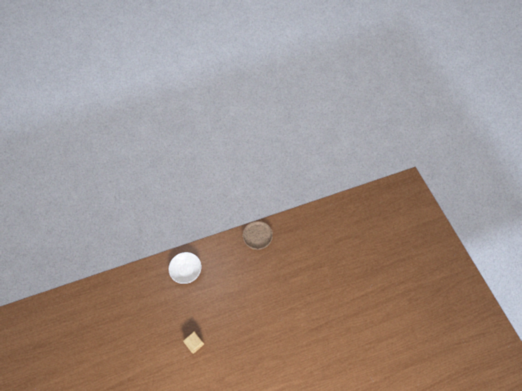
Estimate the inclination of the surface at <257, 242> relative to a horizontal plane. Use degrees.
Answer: 0
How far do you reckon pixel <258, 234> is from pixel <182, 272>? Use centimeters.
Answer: 22.5
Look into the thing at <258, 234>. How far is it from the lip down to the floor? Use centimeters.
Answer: 1.0
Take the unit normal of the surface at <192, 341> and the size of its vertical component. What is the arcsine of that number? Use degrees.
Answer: 90
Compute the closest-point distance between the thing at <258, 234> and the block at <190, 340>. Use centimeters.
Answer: 25.5
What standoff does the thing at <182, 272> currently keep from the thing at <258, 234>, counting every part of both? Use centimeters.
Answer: 12.8
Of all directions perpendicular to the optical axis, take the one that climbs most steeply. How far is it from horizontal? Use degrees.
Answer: 26
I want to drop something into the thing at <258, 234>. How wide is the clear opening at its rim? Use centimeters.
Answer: 7.7
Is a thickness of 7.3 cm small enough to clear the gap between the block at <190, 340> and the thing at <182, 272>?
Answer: Yes
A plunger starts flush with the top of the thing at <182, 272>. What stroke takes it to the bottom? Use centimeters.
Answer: 1.8
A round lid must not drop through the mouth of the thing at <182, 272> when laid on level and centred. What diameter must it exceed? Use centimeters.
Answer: 8.0
